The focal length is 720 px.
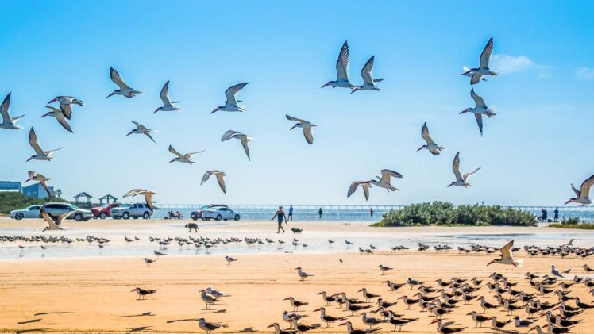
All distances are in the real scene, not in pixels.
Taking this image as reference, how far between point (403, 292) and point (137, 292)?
6518 millimetres

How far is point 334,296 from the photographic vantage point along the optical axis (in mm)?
15021

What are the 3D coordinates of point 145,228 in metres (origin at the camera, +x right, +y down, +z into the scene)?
(-10.88, 4.46, 51.39)

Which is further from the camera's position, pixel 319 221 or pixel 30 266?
pixel 319 221

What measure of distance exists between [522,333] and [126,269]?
13015 mm

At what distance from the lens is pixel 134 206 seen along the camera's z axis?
71.5 metres

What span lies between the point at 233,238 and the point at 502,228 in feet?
86.6

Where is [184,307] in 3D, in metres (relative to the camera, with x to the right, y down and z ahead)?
(-2.34, 2.93, 14.91)

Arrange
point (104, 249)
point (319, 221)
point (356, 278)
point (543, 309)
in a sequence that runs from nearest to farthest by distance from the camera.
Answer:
1. point (543, 309)
2. point (356, 278)
3. point (104, 249)
4. point (319, 221)

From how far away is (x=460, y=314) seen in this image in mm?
14464

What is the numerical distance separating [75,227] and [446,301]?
41.3 meters

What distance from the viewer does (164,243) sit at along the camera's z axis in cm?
3275

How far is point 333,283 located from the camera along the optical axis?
1925cm

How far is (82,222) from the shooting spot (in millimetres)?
60758

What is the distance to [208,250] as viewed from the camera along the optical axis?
3077 cm

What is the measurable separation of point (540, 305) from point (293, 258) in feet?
42.1

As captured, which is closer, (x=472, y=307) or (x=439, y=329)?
(x=439, y=329)

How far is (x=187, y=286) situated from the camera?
18021 millimetres

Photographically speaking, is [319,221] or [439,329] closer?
[439,329]

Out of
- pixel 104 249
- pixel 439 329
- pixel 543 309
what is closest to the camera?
pixel 439 329

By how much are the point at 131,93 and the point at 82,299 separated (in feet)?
25.5

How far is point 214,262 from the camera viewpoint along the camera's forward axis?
24551 mm

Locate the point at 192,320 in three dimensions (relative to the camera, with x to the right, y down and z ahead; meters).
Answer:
(-1.96, 2.88, 13.46)
